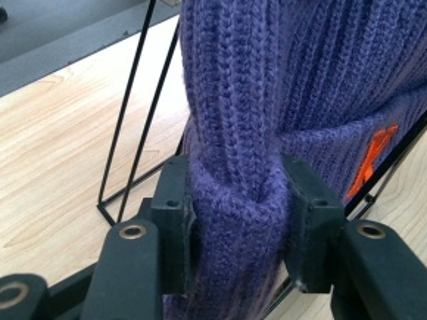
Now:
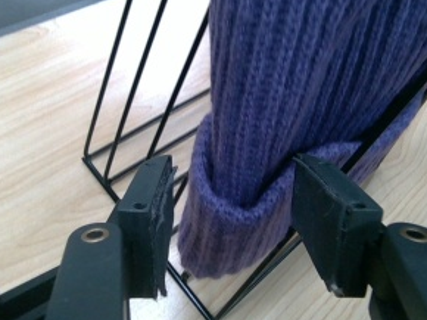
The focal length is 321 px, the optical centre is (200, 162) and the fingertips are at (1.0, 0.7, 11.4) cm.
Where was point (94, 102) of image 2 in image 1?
[109, 147]
